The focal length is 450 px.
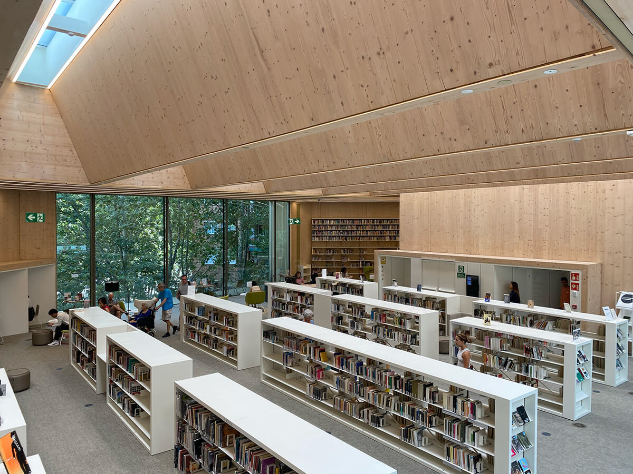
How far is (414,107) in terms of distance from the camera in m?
4.39

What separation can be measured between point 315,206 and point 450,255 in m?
7.16

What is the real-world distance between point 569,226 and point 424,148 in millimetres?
7057

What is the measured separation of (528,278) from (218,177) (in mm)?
9762

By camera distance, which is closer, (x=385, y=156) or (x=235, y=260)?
(x=385, y=156)

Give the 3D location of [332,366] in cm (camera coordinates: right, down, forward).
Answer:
(25, 210, 730)

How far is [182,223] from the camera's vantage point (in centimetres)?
1606

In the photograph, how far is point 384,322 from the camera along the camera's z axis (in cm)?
1038

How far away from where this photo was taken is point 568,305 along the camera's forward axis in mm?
8898

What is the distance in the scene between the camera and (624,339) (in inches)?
350

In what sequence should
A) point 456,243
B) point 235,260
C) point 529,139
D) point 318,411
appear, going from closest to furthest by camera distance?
point 529,139 < point 318,411 < point 456,243 < point 235,260

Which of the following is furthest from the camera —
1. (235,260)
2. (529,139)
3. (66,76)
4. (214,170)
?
(235,260)

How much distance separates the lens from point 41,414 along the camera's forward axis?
23.9ft

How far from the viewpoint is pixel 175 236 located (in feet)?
52.1

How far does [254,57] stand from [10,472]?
172 inches

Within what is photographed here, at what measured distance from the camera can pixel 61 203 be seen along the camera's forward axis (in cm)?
1371

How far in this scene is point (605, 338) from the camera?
8711mm

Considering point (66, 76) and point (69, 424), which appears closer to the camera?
point (69, 424)

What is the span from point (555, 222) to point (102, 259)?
13608 mm

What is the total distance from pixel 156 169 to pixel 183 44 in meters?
3.90

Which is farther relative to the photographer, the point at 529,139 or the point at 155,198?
the point at 155,198

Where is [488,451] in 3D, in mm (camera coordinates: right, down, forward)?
(1974, 2465, 5184)

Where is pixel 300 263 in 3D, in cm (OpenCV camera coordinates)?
(-69, 113, 1944)
